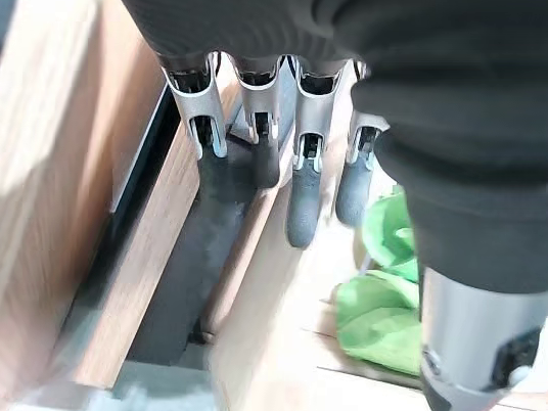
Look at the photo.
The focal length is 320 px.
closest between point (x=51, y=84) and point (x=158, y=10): point (x=158, y=10)
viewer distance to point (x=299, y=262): 14 centimetres
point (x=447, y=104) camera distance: 5 centimetres
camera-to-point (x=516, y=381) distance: 7 centimetres
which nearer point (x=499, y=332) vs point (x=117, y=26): point (x=499, y=332)
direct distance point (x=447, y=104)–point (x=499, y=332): 5 centimetres
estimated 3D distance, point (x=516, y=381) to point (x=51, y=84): 15 centimetres
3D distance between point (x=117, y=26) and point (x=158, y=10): 6 centimetres
